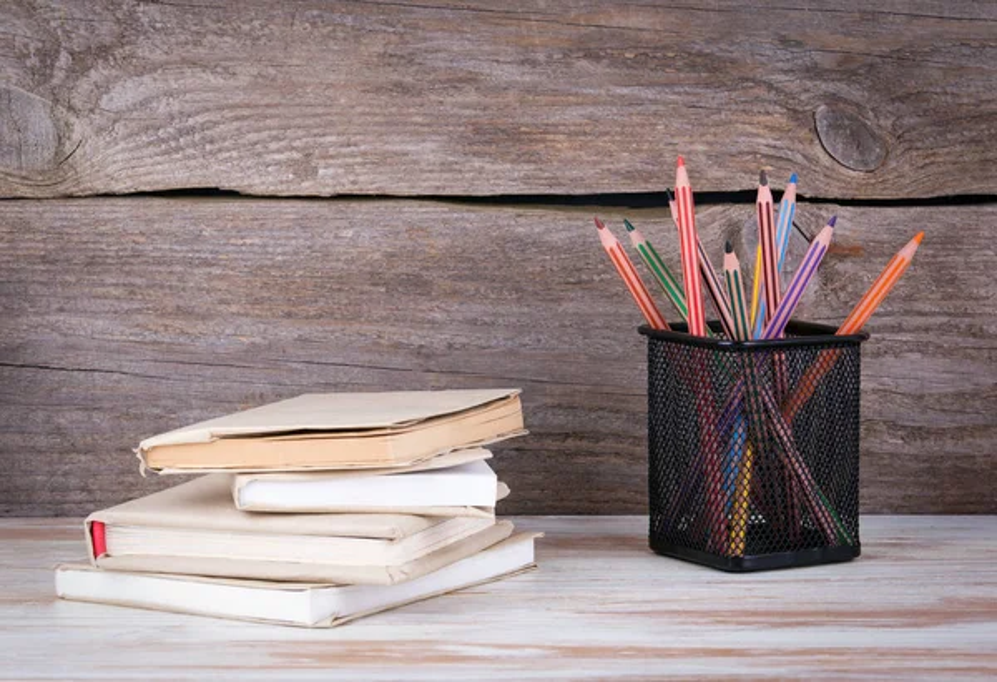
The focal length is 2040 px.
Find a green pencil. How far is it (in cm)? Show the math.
Location: (658, 270)
Opposite edges: (625, 220), (688, 318)
Size in pixels = sqrt((688 - 625)^2 + (318 - 220)^2) = 117 px
Physical size ≈ 5.3 cm
Depth = focal length * physical size / size in pixels = 2040 * 5.3 / 117 = 92.4 cm
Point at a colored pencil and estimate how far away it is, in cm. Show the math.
Location: (853, 325)
Opposite edges: (783, 418), (921, 233)
Size in pixels = sqrt((921 - 783)^2 + (418 - 233)^2) = 231 px
Physical size ≈ 10.4 cm
Depth = focal length * physical size / size in pixels = 2040 * 10.4 / 231 = 91.8 cm
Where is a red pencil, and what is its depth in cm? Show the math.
Location: (688, 250)
Opposite edges: (678, 157), (698, 335)
Size in pixels = sqrt((698 - 678)^2 + (335 - 157)^2) = 179 px
Physical size ≈ 8.0 cm
Depth = focal length * physical size / size in pixels = 2040 * 8.0 / 179 = 91.2 cm
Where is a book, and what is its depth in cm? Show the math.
Location: (284, 594)
Opposite edges: (62, 597), (534, 564)
Size in pixels = sqrt((534 - 62)^2 + (597 - 564)^2) = 473 px
Physical size ≈ 19.7 cm
Depth = focal length * physical size / size in pixels = 2040 * 19.7 / 473 = 85.0 cm
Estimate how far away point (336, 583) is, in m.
0.835
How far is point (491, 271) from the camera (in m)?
1.042
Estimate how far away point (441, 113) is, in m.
1.031
